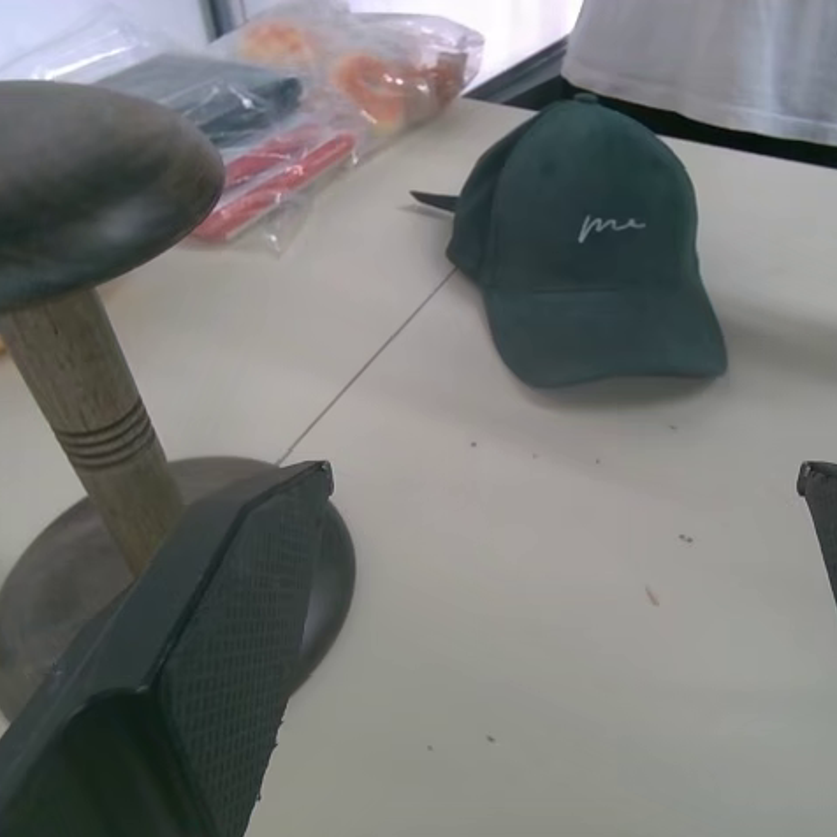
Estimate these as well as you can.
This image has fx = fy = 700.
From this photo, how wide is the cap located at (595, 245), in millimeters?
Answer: 167 millimeters
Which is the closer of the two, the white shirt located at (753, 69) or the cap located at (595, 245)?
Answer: The cap
